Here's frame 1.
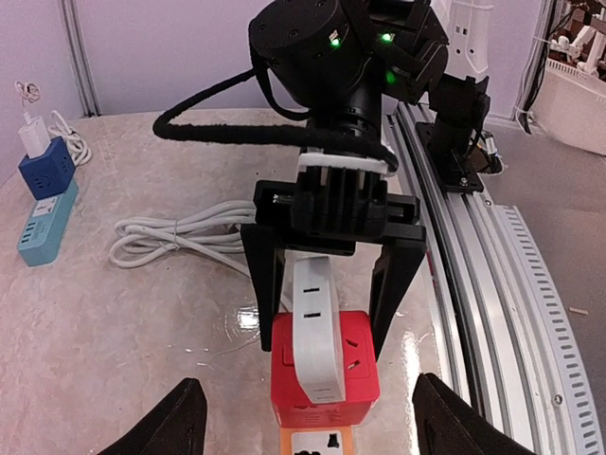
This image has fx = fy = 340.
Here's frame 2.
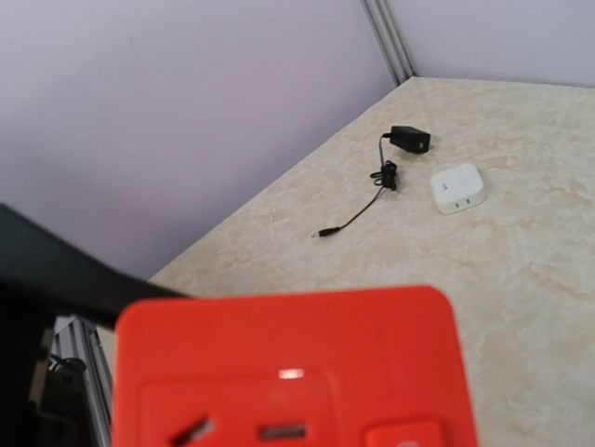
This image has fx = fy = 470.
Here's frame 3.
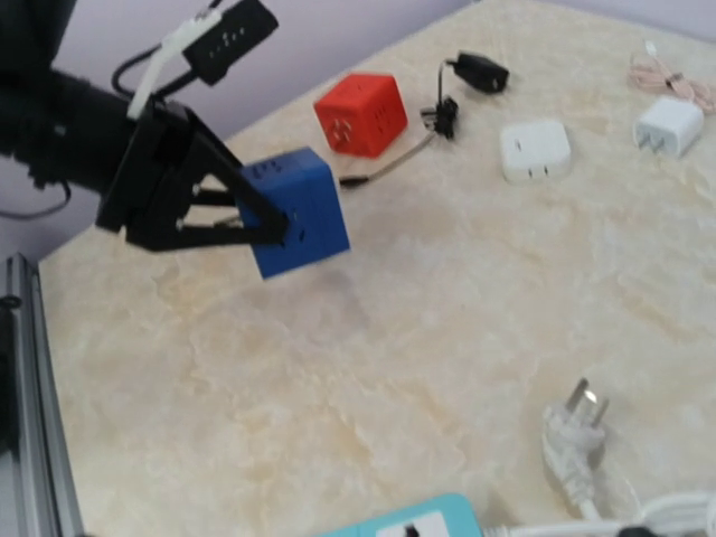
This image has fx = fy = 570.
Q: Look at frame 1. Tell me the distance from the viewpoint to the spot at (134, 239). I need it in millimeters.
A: 328 millimetres
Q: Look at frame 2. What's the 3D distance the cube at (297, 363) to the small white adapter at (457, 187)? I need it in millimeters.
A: 479 millimetres
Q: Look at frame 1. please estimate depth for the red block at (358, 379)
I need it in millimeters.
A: 166 millimetres
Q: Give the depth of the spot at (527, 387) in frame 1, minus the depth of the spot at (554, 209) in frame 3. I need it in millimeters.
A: -179 millimetres
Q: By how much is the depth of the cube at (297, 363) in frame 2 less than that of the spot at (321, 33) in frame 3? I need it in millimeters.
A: 631 millimetres
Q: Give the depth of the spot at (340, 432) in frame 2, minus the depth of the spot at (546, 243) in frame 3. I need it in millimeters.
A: -327 millimetres
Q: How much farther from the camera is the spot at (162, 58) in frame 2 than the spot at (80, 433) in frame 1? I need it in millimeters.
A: 479 millimetres
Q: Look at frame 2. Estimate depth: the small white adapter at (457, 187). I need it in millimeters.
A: 512 millimetres
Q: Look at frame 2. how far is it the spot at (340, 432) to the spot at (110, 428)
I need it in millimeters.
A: 508 millimetres
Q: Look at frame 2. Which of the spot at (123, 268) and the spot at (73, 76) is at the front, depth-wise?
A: the spot at (73, 76)
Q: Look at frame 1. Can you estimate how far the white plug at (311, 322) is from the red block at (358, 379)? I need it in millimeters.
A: 62 millimetres
